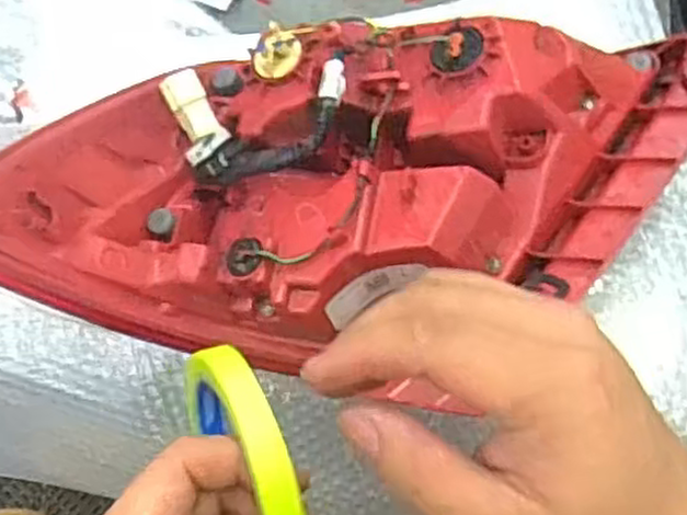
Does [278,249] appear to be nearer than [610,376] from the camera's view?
No

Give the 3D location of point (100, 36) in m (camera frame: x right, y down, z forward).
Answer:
(-0.191, -0.172, 0.622)

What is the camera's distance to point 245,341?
481 mm

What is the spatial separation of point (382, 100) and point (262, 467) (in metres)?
0.278

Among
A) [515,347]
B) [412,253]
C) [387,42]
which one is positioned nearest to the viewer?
[515,347]

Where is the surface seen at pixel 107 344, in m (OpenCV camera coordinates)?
(-0.159, 0.059, 0.530)

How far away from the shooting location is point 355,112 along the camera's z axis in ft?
1.650

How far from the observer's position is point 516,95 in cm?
47.3

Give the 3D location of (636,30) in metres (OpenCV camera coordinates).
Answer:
(0.208, -0.163, 0.601)

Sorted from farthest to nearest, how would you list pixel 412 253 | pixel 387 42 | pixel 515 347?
pixel 387 42
pixel 412 253
pixel 515 347

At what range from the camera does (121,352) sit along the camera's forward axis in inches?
20.93

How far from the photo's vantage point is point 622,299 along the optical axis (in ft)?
1.768

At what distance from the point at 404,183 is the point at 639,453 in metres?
0.232

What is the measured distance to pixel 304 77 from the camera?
49.6 cm

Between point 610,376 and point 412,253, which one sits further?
point 412,253

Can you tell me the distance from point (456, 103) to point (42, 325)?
30.4 centimetres

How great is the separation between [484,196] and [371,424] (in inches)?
8.89

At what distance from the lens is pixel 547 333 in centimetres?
25.3

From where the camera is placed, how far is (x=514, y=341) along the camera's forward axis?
25.1 centimetres

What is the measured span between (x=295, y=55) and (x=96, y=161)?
138 millimetres

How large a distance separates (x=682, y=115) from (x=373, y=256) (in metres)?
0.223

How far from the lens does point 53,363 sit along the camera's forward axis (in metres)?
0.535

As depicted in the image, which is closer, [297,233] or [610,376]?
[610,376]
